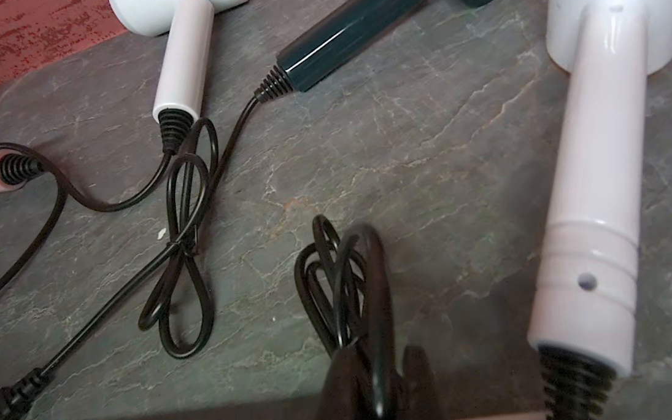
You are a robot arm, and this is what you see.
Q: Estimate depth: pixel column 135, row 393. No need to be exact.
A: 0.25 m
Q: Which is farther out, pixel column 627, row 411 or pixel column 57, row 406?
A: pixel column 57, row 406
Q: How far from the camera would you say pixel column 37, row 226 is? No need to be exact.
A: 0.35 m
